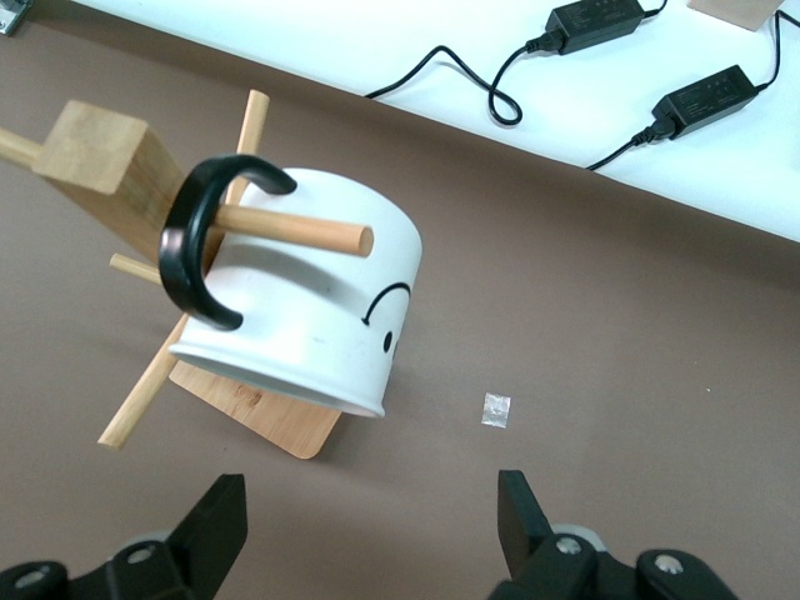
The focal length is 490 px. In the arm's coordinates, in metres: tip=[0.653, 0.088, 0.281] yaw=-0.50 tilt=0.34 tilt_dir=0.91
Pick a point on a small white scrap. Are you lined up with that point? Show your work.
Small white scrap: at (495, 405)
Spot straight below the gripper: (377, 450)
Error right in the picture ≈ 0.114 m
Error up in the picture ≈ 0.038 m
Picture right, in the arm's axes = (cos(yaw), sin(yaw)) = (cos(-0.50), sin(-0.50)) = (0.878, -0.479)
Picture up, in the arm's axes = (-sin(yaw), cos(yaw)) = (0.479, 0.878)
Move = error right * picture right + error up * picture up = 0.114 * (0.878, -0.479) + 0.038 * (0.479, 0.878) = (0.118, -0.021) m
New position = tip + move = (0.653, 0.088) + (0.118, -0.021) = (0.771, 0.067) m
Distance to move = sqrt(0.118^2 + (-0.021)^2) = 0.120 m
Lined up (within 0.02 m)? 0.120 >= 0.02, so no
